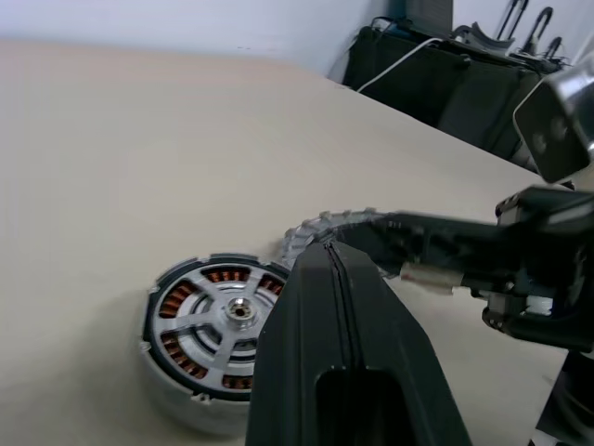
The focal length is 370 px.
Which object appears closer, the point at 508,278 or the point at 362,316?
the point at 362,316

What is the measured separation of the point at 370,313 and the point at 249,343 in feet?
0.351

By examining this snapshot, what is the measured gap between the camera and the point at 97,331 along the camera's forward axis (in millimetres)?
179

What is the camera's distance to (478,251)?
155 millimetres

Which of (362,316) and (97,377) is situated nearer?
(362,316)

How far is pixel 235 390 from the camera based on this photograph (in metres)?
0.141

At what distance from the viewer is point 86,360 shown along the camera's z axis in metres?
0.165

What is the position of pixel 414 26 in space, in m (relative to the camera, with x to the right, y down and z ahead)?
(0.285, -0.481, 0.881)

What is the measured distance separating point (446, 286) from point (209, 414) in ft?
0.374

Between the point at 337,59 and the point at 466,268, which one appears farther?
the point at 337,59

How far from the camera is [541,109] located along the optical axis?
14.7 cm

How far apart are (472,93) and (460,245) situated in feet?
2.628

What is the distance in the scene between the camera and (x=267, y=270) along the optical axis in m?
0.196

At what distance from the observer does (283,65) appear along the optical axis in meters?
0.864

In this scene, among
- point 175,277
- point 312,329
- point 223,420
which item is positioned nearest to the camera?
point 312,329

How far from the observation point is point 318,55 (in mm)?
935

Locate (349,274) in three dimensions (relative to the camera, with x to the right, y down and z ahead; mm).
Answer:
(11, 10, 76)

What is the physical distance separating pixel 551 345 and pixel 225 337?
0.127 metres

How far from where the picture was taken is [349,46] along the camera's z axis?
974 mm

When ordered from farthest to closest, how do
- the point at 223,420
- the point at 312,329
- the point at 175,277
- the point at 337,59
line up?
the point at 337,59
the point at 175,277
the point at 223,420
the point at 312,329

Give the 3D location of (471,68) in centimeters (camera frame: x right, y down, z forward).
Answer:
(37.1, -33.3, 77.3)

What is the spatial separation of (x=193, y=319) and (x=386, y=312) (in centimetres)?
11.5

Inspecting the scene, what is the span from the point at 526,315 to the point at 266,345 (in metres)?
0.117
